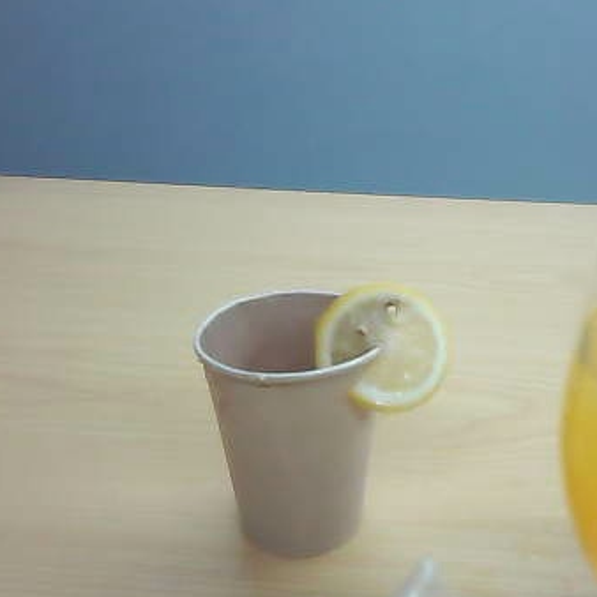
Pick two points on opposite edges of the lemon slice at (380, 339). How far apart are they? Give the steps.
Real span: about 5.1 cm
Endpoints: (338, 299), (434, 390)
Span in pixels = sqrt((434 - 338)^2 + (390 - 299)^2) = 132 px
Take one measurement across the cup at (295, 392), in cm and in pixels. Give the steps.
Real span: about 11.0 cm
Endpoints: (270, 294), (336, 547)
Span in pixels = sqrt((336 - 270)^2 + (547 - 294)^2) = 261 px
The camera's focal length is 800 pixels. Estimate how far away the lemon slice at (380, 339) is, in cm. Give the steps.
Distance = focal length * real span / span in pixels = 800 * 5.1 / 132 = 30.9 cm
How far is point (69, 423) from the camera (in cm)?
41.8
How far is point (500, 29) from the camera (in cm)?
69.0
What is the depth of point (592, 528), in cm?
15.4
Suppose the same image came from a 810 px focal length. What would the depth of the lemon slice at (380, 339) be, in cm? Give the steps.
Distance = focal length * real span / span in pixels = 810 * 5.1 / 132 = 31.3 cm
